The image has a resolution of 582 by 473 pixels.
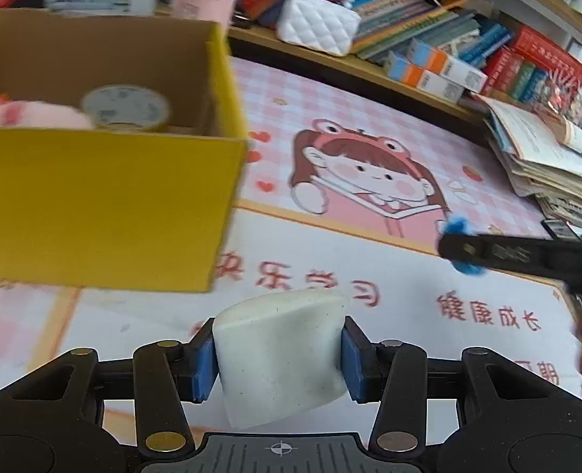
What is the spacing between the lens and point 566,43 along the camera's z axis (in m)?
0.755

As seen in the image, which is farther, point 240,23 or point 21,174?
point 240,23

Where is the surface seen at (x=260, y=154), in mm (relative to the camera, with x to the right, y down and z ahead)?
(-31, -84, 400)

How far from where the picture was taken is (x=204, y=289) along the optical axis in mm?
254

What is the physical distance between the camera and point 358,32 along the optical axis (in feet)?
2.059

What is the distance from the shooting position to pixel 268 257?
300 millimetres

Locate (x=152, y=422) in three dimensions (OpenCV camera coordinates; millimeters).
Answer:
(-26, 35, 65)

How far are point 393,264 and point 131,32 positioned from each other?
316 millimetres

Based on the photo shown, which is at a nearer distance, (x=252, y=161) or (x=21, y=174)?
(x=21, y=174)

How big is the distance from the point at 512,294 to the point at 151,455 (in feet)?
1.330

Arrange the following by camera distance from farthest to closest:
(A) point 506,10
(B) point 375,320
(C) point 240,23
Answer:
(A) point 506,10 > (C) point 240,23 > (B) point 375,320

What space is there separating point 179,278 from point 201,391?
150 mm

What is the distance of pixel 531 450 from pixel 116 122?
393 millimetres

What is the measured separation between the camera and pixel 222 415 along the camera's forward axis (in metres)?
0.201

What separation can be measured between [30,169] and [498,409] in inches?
7.83

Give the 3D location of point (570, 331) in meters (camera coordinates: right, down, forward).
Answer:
(0.317, 0.109, 0.357)

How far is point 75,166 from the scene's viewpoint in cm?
16.3

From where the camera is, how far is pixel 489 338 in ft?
1.024

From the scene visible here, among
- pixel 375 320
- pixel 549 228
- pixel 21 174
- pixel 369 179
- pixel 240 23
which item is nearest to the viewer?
pixel 21 174

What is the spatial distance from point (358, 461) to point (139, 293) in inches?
8.42

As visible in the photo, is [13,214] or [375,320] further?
[375,320]

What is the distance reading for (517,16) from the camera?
2.289 ft

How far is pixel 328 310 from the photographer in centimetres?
13.2
